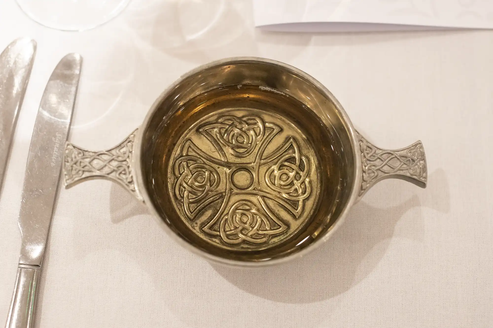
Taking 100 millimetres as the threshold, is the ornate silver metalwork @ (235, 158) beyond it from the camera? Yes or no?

yes

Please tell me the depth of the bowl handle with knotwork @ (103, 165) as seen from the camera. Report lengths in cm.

approx. 23.3 centimetres

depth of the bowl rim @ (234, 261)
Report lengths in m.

approx. 0.221 metres

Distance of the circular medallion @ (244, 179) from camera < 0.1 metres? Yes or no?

no

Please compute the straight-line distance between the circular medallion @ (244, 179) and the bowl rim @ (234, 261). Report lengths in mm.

approx. 59 millimetres

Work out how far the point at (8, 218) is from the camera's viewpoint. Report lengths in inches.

approx. 10.5 inches

